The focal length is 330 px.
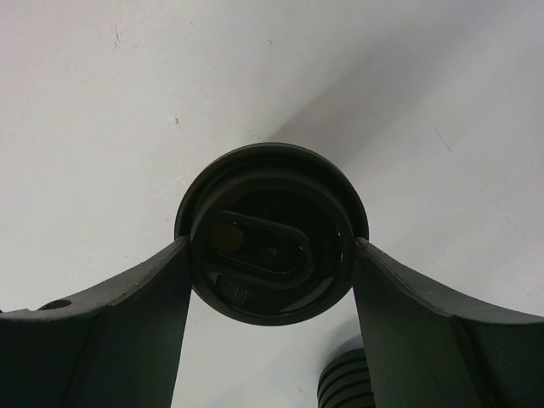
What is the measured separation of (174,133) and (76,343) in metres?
0.212

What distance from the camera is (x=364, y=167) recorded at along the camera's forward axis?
25.2 cm

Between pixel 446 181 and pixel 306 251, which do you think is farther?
pixel 446 181

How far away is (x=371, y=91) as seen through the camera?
0.775ft

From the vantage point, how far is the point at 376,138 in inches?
9.67

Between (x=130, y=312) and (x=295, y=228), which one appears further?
(x=295, y=228)

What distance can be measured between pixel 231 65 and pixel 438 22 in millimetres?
144

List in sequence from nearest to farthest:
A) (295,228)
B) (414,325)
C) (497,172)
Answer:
(414,325) → (295,228) → (497,172)

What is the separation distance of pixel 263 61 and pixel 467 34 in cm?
14.0

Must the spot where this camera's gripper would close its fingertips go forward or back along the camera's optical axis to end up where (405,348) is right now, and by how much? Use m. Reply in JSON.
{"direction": "back", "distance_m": 0.064}

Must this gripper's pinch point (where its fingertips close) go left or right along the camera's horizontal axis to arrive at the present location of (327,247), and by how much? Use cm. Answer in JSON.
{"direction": "right", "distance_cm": 2.4}

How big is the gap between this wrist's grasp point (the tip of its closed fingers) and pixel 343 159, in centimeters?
12.5

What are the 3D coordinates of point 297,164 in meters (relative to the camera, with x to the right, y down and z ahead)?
(0.010, -0.019, 0.148)

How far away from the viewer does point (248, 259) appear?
0.154 meters

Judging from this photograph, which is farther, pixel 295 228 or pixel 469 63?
pixel 469 63

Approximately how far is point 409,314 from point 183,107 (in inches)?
8.51

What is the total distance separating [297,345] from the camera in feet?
0.986

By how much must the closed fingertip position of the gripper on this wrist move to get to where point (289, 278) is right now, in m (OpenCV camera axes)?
(0.007, 0.016, 0.003)

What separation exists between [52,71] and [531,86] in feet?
1.133

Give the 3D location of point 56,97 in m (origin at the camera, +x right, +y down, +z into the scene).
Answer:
(-0.165, -0.082, 0.248)

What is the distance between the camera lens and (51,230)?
280mm

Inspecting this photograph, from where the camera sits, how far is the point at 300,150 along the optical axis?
0.486ft

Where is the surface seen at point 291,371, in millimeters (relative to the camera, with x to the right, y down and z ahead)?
(15, 155, 309)

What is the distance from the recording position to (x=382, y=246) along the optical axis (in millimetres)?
270

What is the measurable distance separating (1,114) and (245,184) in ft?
0.782

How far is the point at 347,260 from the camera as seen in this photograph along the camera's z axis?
0.148m

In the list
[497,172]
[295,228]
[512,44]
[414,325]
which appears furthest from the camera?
[497,172]
